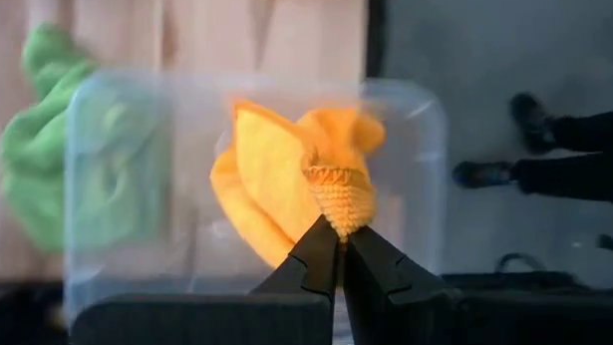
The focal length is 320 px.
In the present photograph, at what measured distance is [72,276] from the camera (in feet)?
1.129

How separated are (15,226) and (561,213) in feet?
5.189

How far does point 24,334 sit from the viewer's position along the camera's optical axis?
0.947 feet

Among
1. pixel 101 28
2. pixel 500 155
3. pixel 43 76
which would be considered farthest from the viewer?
pixel 500 155

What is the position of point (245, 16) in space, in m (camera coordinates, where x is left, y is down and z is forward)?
(0.068, -0.175, 0.364)

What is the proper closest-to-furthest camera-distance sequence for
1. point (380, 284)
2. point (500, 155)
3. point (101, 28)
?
point (380, 284) < point (101, 28) < point (500, 155)

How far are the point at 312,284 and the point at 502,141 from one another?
1394 millimetres

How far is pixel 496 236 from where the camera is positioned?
119.7cm

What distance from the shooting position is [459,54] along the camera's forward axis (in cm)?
120.9

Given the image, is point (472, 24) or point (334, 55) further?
point (472, 24)

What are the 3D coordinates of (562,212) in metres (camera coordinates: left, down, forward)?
(-0.999, 0.158, 1.233)

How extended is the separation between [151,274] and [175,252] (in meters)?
0.035

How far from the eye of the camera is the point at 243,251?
1.193ft

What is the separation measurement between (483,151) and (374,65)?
1019mm

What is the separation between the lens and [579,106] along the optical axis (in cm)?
126.6

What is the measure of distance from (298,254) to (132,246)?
0.334 m

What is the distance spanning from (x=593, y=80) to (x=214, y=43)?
1.569 metres

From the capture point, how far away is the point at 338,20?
14.85 inches

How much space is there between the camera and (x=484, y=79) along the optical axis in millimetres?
1221

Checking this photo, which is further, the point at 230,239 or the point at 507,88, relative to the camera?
the point at 507,88

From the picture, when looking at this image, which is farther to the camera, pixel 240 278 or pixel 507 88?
pixel 507 88

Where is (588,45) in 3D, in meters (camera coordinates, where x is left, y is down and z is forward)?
(-1.129, -0.509, 1.271)

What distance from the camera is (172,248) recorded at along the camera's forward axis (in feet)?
1.183
